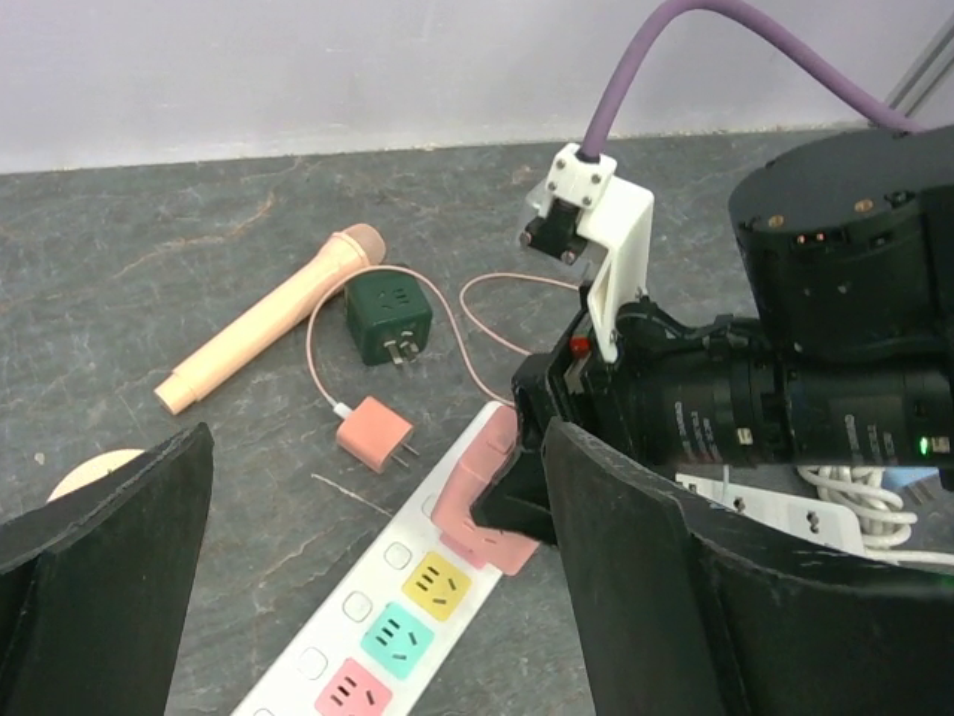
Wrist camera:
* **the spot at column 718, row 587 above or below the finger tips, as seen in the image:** below
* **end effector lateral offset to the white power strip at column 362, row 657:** 0.014 metres left
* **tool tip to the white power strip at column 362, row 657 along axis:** 0.027 metres
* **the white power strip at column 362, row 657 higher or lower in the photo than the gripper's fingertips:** lower
